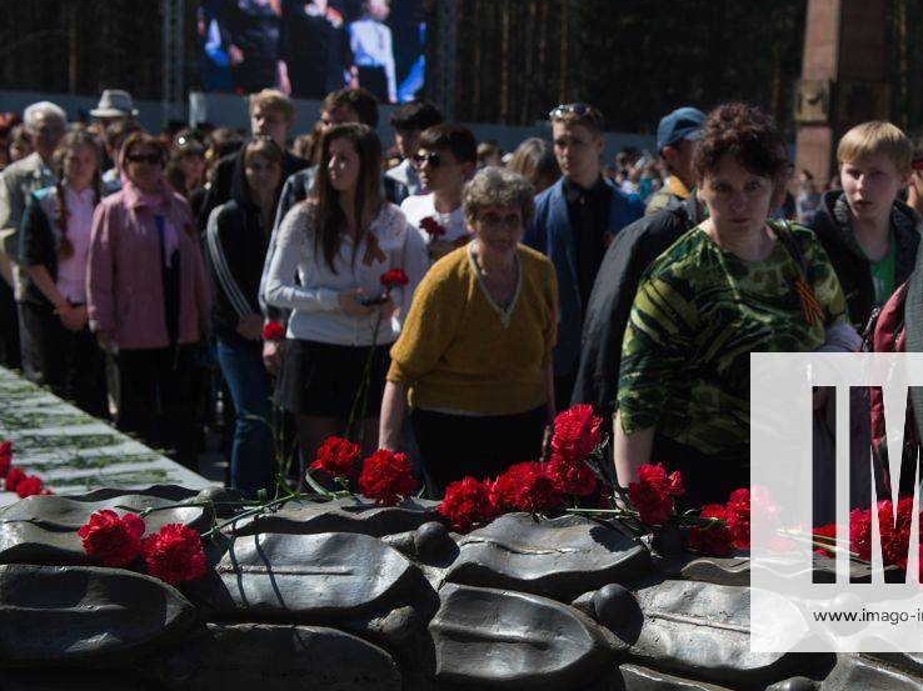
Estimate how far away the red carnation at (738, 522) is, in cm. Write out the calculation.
Opposite edges: (739, 488), (739, 549)
Physical span ≈ 8.6 cm
Span in the image = 549 - 488 = 61 px
Focal length ≈ 1570 px
Distance = focal length · physical span / span in the image = 1570 · 8.6 / 61 = 221.3 cm
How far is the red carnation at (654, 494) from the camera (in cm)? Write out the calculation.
Opposite edges: (654, 464), (654, 526)
Physical span ≈ 8.8 cm
Span in the image = 526 - 464 = 62 px
Distance = focal length · physical span / span in the image = 1570 · 8.8 / 62 = 222.8 cm
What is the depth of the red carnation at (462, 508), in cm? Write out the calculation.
Opposite edges: (438, 507), (494, 507)
Physical span ≈ 8.2 cm
Span in the image = 494 - 438 = 56 px
Distance = focal length · physical span / span in the image = 1570 · 8.2 / 56 = 229.9 cm
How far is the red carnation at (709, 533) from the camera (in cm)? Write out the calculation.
Opposite edges: (713, 504), (713, 556)
Physical span ≈ 7.3 cm
Span in the image = 556 - 504 = 52 px
Distance = focal length · physical span / span in the image = 1570 · 7.3 / 52 = 220.4 cm
